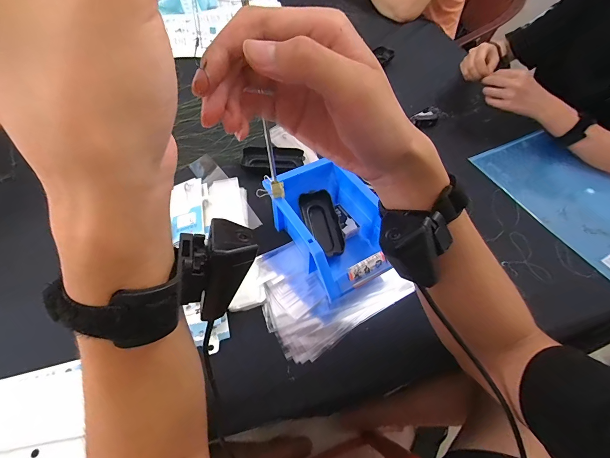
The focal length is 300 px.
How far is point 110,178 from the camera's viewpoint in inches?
4.09

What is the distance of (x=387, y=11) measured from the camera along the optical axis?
105.7 centimetres

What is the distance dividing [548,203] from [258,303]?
1.828 ft

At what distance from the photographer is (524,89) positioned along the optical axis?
57.8 centimetres

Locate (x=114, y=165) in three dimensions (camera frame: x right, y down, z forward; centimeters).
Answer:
(-6.5, -2.2, 10.3)

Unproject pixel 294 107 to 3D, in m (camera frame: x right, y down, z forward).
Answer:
(-0.007, -0.084, 0.208)

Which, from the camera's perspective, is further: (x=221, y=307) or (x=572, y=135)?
(x=572, y=135)

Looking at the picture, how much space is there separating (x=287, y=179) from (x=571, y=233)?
0.493 metres

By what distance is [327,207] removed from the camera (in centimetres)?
46.8

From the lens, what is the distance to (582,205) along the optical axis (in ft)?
1.834

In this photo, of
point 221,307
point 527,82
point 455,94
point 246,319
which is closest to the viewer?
point 221,307

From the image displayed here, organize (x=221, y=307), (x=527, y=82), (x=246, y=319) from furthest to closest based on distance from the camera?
1. (x=527, y=82)
2. (x=246, y=319)
3. (x=221, y=307)

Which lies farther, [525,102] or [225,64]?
[525,102]

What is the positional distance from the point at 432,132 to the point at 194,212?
21.98 inches

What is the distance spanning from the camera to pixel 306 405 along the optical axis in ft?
1.213

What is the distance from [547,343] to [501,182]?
0.398m

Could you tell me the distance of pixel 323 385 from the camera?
384 millimetres

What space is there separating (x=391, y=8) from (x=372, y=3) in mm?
106

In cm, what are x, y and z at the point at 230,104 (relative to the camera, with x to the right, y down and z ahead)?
(-4.3, -7.3, 17.5)

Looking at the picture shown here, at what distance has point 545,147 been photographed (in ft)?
2.056

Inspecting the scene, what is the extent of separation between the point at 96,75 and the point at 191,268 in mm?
110

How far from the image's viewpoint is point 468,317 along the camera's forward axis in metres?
0.294

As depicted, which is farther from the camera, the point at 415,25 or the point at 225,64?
the point at 415,25
